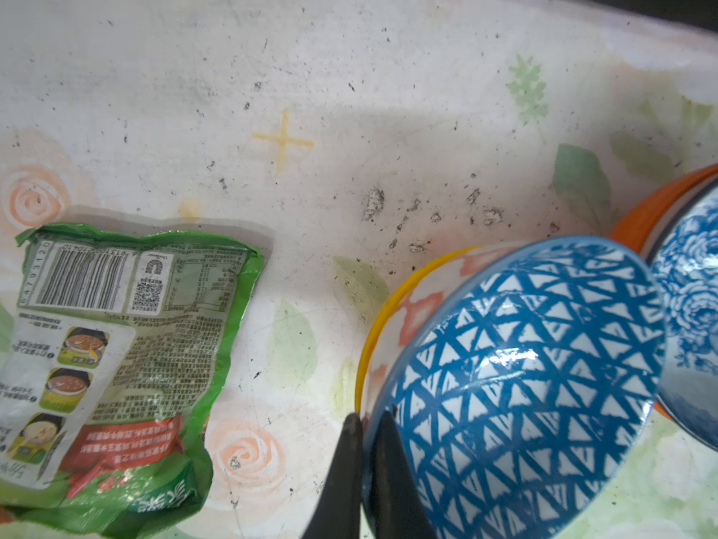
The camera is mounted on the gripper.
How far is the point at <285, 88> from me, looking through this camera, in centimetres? 16.4
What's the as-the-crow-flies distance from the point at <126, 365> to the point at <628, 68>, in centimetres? 30.0
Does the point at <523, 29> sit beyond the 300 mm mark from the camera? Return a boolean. false
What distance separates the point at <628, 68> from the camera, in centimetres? 16.3
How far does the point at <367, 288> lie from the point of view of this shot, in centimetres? 17.7
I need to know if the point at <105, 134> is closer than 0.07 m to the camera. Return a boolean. false
